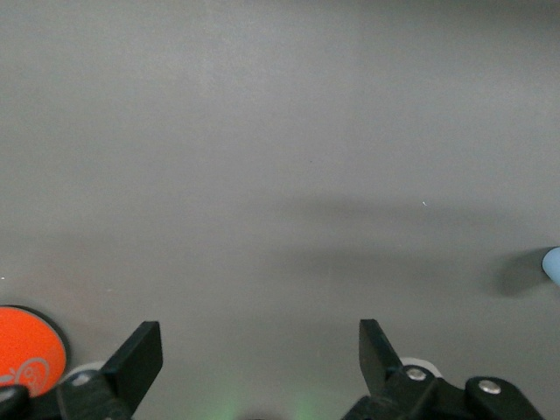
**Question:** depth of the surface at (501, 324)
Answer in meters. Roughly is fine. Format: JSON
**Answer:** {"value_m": 0.59}

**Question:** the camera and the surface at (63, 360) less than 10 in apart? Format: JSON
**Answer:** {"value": false}

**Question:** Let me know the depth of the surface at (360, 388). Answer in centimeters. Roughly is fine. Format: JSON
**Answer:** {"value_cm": 63}

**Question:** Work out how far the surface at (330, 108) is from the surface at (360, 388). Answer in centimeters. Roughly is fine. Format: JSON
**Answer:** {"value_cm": 51}

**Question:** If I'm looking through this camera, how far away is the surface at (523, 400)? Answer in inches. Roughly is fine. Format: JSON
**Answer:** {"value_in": 4}

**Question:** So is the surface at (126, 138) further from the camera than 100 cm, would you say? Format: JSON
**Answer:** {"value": false}

